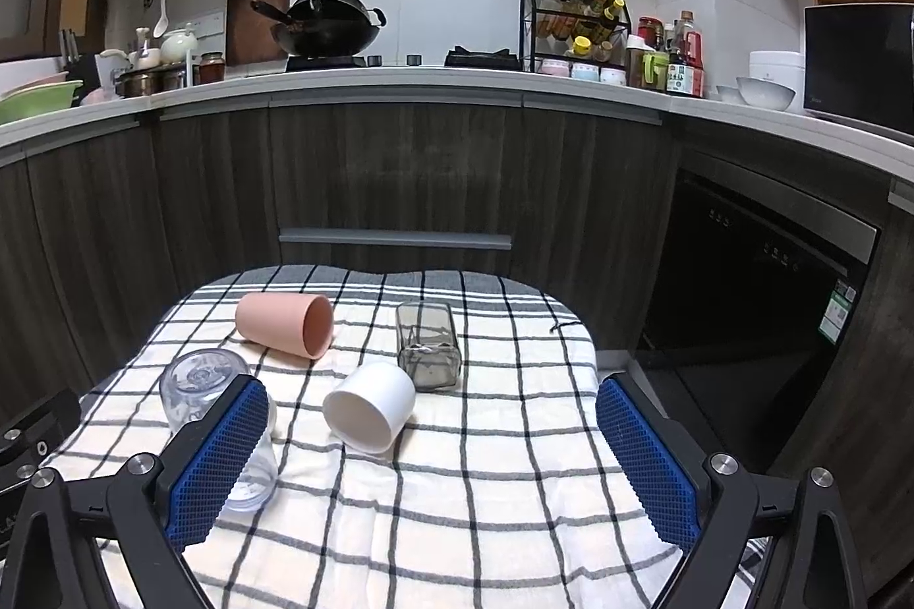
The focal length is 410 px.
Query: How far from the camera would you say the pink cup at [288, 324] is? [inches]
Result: 16.5 inches
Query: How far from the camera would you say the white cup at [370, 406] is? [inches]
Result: 12.0 inches
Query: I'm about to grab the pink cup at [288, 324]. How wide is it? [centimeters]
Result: 6.8 centimeters
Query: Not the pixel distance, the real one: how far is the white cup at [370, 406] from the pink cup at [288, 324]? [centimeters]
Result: 16.4 centimeters
